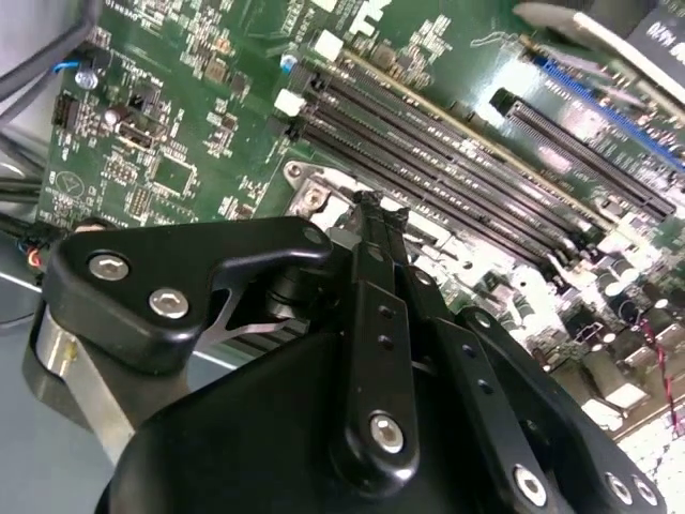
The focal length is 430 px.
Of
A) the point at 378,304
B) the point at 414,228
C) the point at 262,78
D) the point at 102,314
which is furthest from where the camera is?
the point at 414,228

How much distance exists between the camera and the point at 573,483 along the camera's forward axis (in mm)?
80

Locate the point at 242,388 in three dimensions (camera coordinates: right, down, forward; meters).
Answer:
(-0.016, 0.021, 0.067)

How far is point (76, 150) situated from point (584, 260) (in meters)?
0.228

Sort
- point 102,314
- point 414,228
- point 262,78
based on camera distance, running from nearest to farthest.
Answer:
point 102,314
point 262,78
point 414,228

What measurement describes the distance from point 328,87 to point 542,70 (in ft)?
0.261

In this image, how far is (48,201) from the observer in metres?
0.195

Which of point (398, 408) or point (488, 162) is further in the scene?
point (488, 162)

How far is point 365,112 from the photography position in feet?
0.540

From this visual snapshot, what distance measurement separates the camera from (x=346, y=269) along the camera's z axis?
0.115 metres

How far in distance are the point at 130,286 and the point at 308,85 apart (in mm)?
104

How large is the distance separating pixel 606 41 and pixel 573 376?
19.4cm

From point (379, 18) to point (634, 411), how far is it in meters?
0.226

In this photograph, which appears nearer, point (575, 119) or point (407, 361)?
point (407, 361)

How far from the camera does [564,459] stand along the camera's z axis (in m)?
0.084

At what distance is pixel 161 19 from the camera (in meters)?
0.153

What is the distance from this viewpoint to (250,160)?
18.1 centimetres

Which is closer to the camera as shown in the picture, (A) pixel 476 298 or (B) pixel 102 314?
(B) pixel 102 314

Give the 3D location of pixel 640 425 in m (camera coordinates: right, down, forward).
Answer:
(0.152, 0.086, 0.212)

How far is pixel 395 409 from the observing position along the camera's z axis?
0.068 m

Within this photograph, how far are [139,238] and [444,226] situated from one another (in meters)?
0.142

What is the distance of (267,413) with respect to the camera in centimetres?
6.5

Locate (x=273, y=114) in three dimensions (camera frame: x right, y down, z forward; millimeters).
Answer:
(-24, -51, 154)
